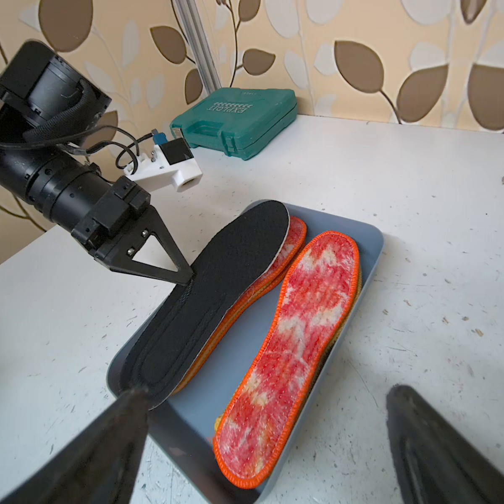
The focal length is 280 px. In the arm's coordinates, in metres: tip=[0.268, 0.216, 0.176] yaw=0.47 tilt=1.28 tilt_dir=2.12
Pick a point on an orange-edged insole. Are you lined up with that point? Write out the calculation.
Orange-edged insole: pixel (321, 284)
Spot straight below the gripper: (318, 493)
Error right in the picture ≈ 0.027 m
Error up in the picture ≈ 0.152 m
Picture right, in the arm's axes = (cos(yaw), sin(yaw)) = (cos(0.47), sin(0.47)) = (0.892, 0.453)
Picture up, in the arm's axes = (-sin(yaw), cos(yaw)) = (-0.453, 0.892)
Move = error right × picture right + error up × picture up = 0.027 × (0.892, 0.453) + 0.152 × (-0.453, 0.892) = (-0.045, 0.148) m
Goal = tip + move = (0.268, 0.216) + (-0.045, 0.148) = (0.223, 0.364) m
Distance to move = √((-0.045)² + 0.148²) = 0.155 m
Lined up (within 0.02 m)? 0.155 ≥ 0.02, so no
